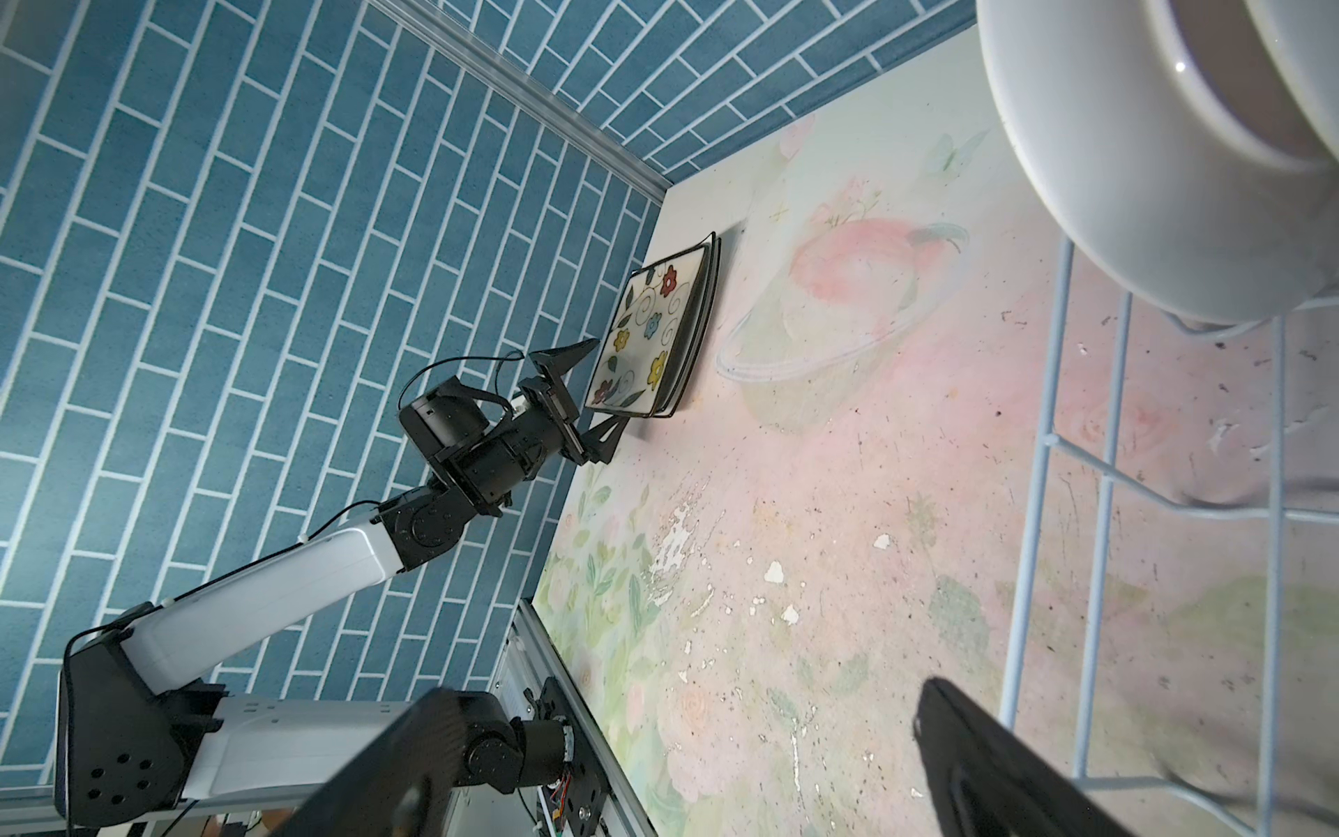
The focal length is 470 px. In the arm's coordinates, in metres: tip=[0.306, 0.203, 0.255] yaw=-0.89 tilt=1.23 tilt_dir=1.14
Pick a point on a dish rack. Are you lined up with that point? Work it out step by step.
Dish rack: at (1132, 780)
Where the gripper would land if it went straight down: (1076, 726)
Offset right in the picture: about 0.013 m
Offset up in the picture: about -0.020 m
Picture right, in the arm's axes = (cos(yaw), sin(yaw)) = (cos(-0.89), sin(-0.89)) = (0.629, -0.777)
Picture up, in the arm's axes = (-sin(yaw), cos(yaw)) = (0.777, 0.629)
Move = offset right * picture right + offset up * picture up = 0.013 * (0.629, -0.777) + (-0.020) * (0.777, 0.629) = (-0.007, -0.023) m
New position = tip + move = (0.306, 0.203) + (-0.007, -0.023) = (0.299, 0.180) m
Distance to move = sqrt((-0.007)^2 + (-0.023)^2) = 0.024 m
Lined up (within 0.02 m)? 0.024 >= 0.02, so no
